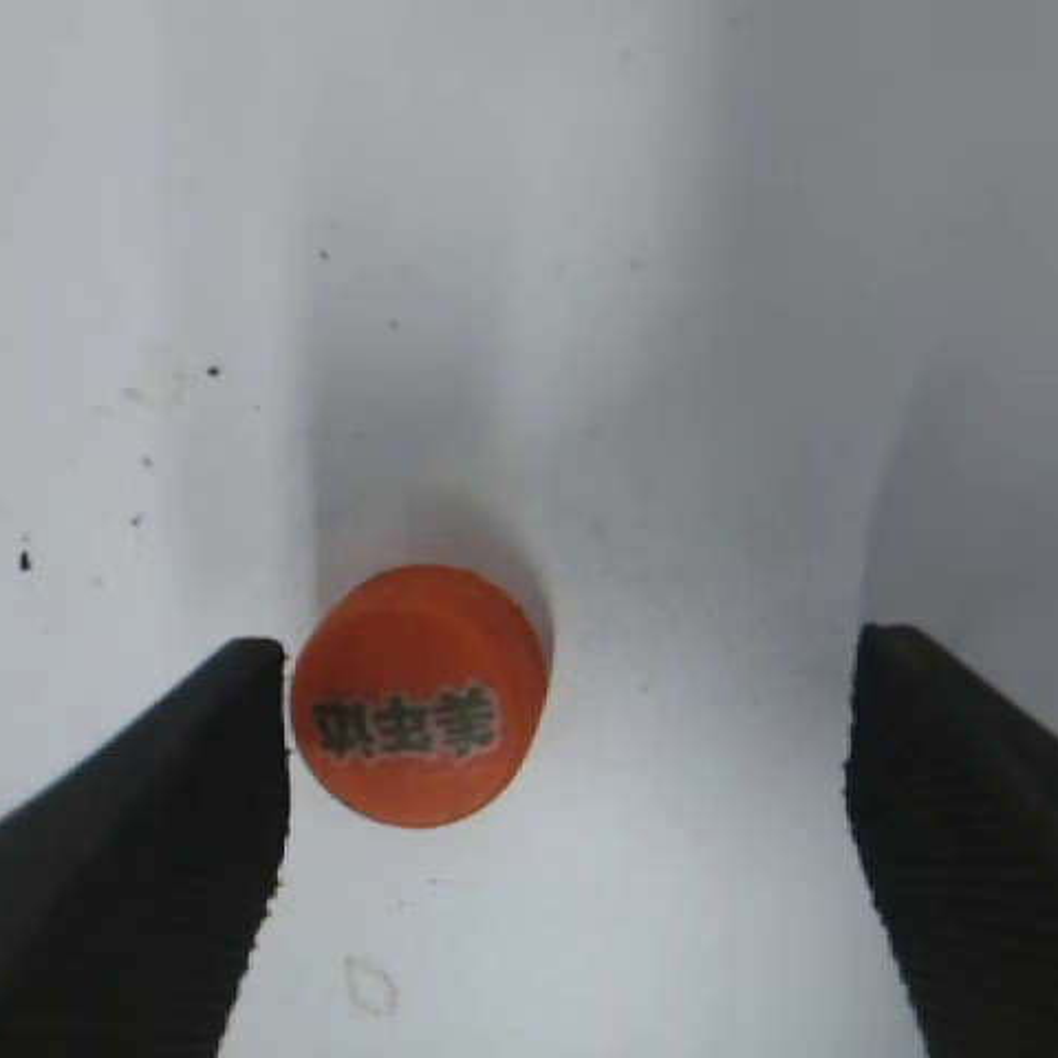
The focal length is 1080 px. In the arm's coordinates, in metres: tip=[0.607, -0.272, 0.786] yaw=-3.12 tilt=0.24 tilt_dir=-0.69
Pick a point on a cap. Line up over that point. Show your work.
Cap: at (419, 693)
Spot straight below the gripper: (586, 675)
Offset right in the picture ~ -0.017 m
Offset up in the picture ~ 0.002 m
Picture right, in the arm's axes = (cos(yaw), sin(yaw)) = (cos(-3.12), sin(-3.12)) = (-1.000, -0.022)
Picture up, in the arm's axes = (-sin(yaw), cos(yaw)) = (0.022, -1.000)
Move = offset right * picture right + offset up * picture up = -0.017 * (-1.000, -0.022) + 0.002 * (0.022, -1.000) = (0.017, -0.002) m
Target = tip + move = (0.607, -0.272) + (0.017, -0.002) = (0.624, -0.274) m
Distance to move = sqrt(0.017**2 + (-0.002)**2) = 0.017 m
Lined up before moving (within 0.02 m)? 0.017 < 0.02, so yes
